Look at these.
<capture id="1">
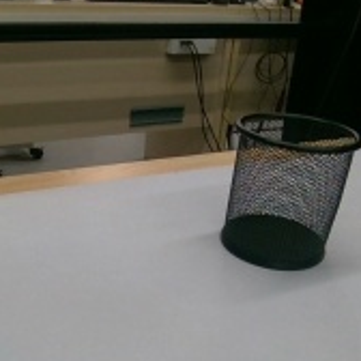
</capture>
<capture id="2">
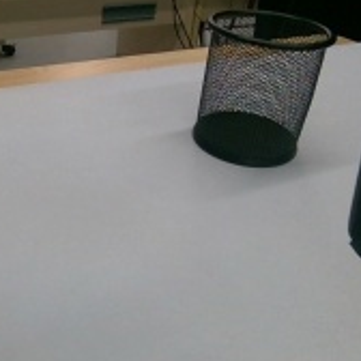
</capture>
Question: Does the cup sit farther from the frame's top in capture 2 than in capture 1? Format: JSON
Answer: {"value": "no"}

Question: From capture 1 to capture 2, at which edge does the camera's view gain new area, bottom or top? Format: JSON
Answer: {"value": "bottom"}

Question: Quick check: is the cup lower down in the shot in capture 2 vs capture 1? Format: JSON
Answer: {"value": "no"}

